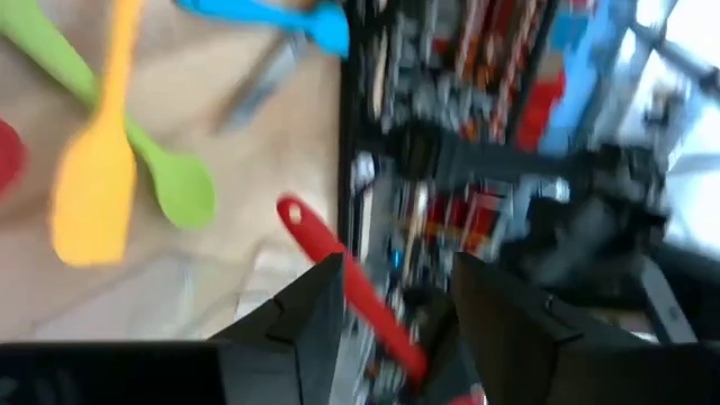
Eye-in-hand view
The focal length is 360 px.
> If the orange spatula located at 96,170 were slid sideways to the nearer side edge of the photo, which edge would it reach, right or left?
left
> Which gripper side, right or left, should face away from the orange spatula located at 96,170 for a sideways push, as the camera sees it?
right
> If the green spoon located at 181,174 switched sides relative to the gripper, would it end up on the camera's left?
no
